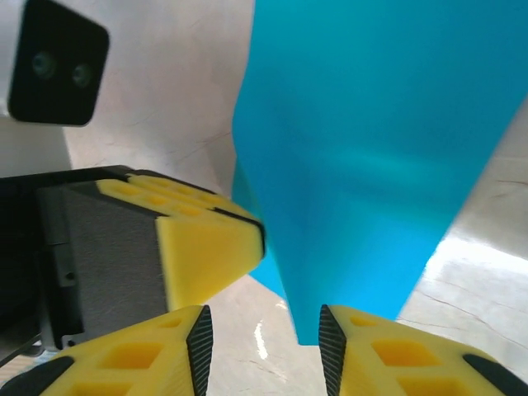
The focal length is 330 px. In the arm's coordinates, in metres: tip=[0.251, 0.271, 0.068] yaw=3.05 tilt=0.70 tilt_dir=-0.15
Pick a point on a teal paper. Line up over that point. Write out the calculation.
Teal paper: pixel (376, 106)
Where the gripper would land: (356, 238)
Offset right in the image: about 0.002 m
Offset up in the image: about 0.053 m
Image right, in the arm's axes = (cos(yaw), sin(yaw)) = (cos(3.05), sin(3.05)) = (-0.996, 0.091)
Image up, in the arm's axes = (-sin(yaw), cos(yaw)) = (-0.091, -0.996)
Move = offset right * image right + offset up * image up = 0.002 * (-0.996, 0.091) + 0.053 * (-0.091, -0.996) = (-0.007, -0.053) m
Goal = tip + move = (0.251, 0.271) + (-0.007, -0.053) = (0.244, 0.218) m
Length of the move = sqrt((-0.007)^2 + (-0.053)^2) = 0.053 m
Lined up to begin with (within 0.02 m)? 0.053 >= 0.02, so no
